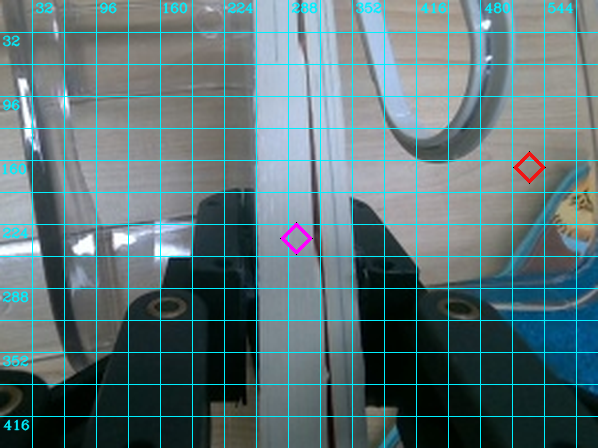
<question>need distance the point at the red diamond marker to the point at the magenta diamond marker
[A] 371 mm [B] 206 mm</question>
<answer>[B]</answer>
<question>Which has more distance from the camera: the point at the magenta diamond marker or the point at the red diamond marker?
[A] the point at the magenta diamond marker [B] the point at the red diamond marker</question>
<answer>[B]</answer>
